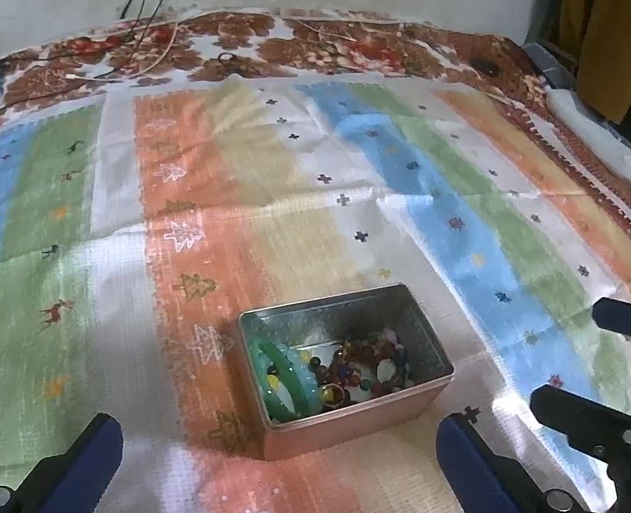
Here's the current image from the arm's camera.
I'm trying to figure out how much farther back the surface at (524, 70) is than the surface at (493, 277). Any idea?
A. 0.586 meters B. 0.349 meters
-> A
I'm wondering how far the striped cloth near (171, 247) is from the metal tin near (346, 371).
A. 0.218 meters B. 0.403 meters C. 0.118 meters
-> A
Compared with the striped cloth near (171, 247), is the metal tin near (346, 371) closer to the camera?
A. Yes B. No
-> A
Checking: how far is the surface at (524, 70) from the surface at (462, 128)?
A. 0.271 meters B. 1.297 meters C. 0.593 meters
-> C
